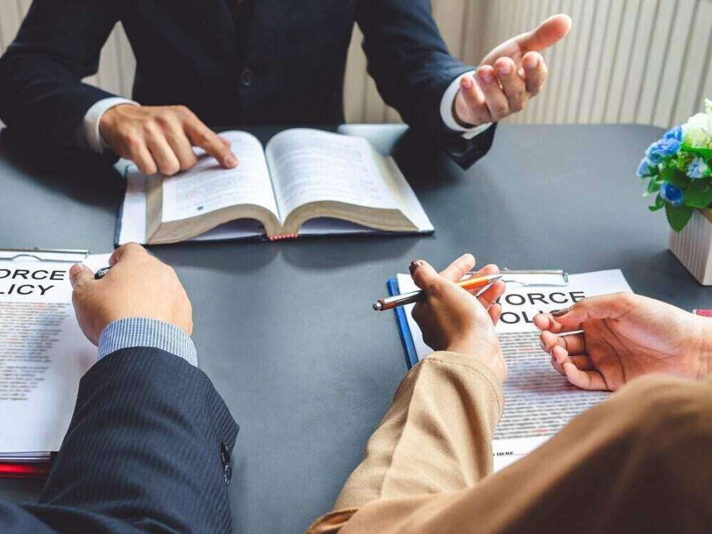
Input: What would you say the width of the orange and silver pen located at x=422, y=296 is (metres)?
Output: 0.010 m
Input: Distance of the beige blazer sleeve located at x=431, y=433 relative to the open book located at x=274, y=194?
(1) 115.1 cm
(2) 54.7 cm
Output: (2)
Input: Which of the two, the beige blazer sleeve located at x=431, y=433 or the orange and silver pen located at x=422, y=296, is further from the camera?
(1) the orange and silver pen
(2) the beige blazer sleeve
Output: (1)
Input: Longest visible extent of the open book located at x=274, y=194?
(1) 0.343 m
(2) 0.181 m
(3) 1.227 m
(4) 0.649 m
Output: (1)
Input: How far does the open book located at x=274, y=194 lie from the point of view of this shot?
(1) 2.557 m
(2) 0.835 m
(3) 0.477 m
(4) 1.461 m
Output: (4)
